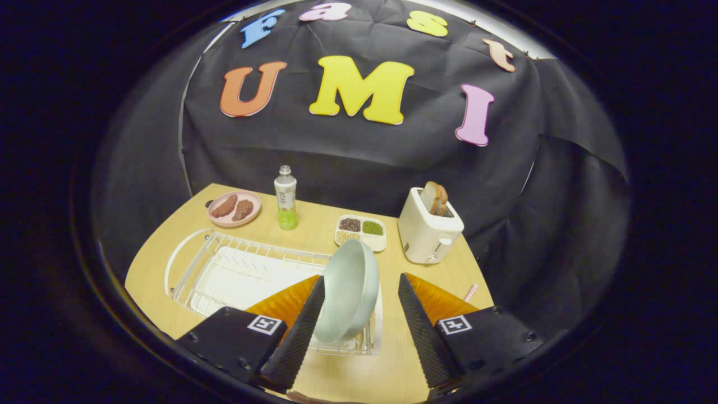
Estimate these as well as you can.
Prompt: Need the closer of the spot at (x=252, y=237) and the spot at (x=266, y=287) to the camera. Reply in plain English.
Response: The nearer one is the spot at (x=266, y=287).

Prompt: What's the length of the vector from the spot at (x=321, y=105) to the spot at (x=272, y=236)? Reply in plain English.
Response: ~51.9 cm

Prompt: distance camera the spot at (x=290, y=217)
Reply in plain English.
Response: Close to 50.1 cm.

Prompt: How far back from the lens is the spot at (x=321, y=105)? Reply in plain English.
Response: About 52.3 cm from the camera.

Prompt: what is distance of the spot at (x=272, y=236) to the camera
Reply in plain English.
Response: Maybe 47.1 cm.

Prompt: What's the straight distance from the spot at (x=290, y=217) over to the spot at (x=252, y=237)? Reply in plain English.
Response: Straight line: 13.8 cm.

